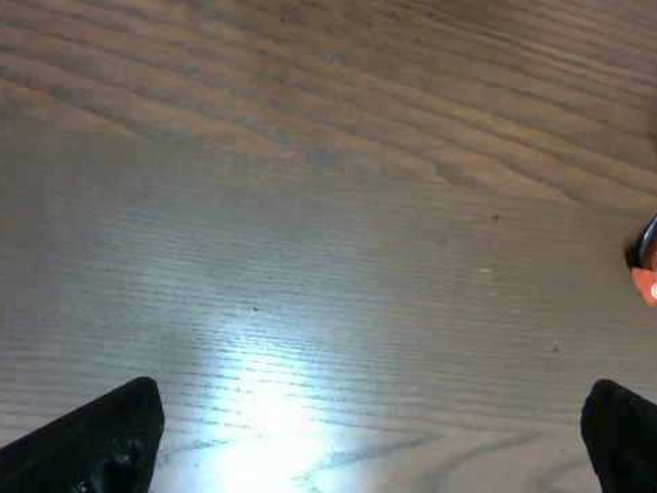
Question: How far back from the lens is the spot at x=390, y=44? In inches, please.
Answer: approximately 9.8 in

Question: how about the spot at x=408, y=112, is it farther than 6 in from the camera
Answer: yes

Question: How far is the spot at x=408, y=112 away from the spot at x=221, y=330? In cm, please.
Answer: approximately 17.4 cm

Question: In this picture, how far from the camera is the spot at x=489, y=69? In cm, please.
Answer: approximately 25.7 cm

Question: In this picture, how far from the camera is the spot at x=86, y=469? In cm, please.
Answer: approximately 8.0 cm

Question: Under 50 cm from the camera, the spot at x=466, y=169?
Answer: yes

